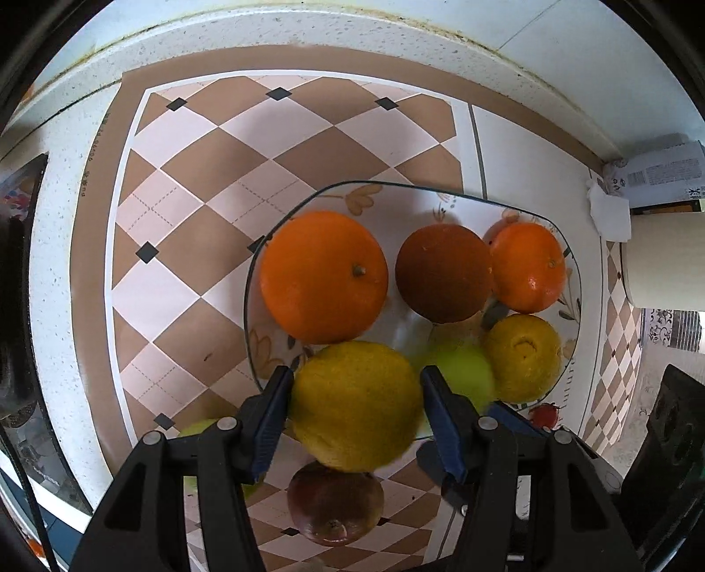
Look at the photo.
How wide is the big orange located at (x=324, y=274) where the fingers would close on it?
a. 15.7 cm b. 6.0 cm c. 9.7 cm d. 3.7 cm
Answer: b.
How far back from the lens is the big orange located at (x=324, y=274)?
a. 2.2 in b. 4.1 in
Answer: b.
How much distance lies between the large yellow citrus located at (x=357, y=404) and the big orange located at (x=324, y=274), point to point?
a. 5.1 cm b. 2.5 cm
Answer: a.
